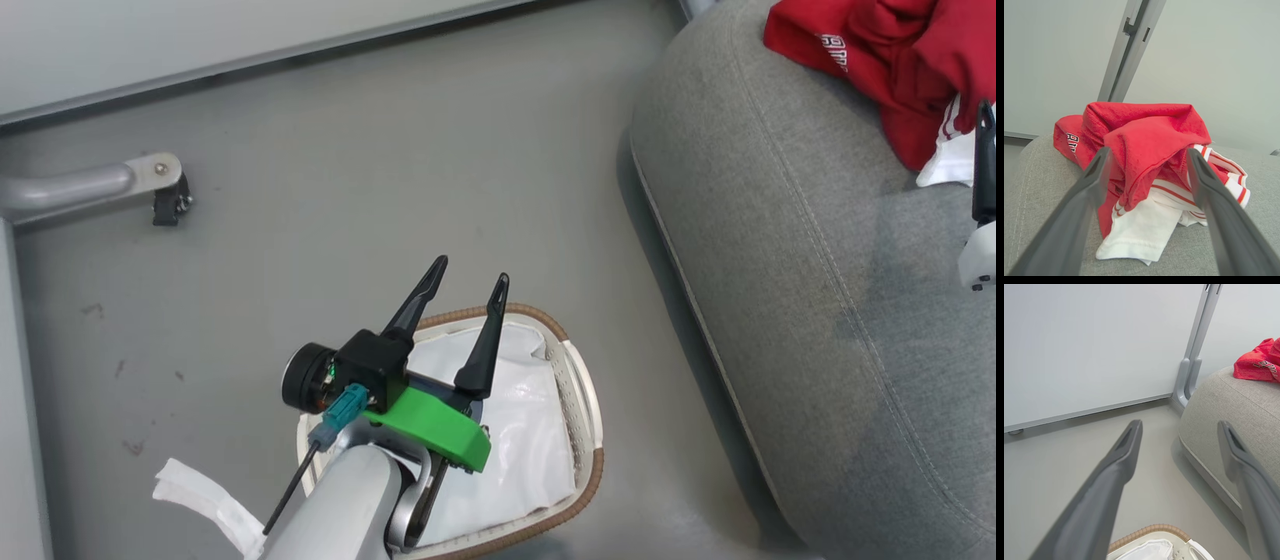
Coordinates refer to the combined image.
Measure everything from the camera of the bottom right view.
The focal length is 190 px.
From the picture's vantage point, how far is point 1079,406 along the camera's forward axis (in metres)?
0.62

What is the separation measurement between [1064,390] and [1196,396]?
0.37 meters

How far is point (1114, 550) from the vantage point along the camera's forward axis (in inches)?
11.98

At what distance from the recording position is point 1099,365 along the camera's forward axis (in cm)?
55.5

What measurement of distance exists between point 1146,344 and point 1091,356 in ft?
0.56

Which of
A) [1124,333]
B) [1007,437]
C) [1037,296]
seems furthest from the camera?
[1007,437]

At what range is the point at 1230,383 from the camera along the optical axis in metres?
0.40

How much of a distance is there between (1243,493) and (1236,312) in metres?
0.81

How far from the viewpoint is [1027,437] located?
2.062ft

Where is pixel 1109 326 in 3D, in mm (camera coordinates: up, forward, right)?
(249, 496, -84)

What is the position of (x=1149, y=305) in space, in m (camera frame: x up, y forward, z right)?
(0.322, 0.501, 0.019)

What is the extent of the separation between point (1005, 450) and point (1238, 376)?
0.66 metres

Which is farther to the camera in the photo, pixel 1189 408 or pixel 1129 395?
pixel 1129 395

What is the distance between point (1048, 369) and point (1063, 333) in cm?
9.9

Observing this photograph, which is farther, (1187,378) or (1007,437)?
(1187,378)

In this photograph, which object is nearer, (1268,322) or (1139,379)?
(1139,379)

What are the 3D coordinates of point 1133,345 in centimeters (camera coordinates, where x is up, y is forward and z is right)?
(23.0, 56.1, -2.4)

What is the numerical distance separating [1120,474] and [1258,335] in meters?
1.03

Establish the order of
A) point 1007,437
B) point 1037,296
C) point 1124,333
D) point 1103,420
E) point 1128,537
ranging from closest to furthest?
point 1128,537
point 1037,296
point 1124,333
point 1007,437
point 1103,420

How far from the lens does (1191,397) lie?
490 millimetres

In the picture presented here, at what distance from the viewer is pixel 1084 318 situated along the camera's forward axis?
457 millimetres

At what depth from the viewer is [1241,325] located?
0.71 meters

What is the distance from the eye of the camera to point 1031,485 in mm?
520
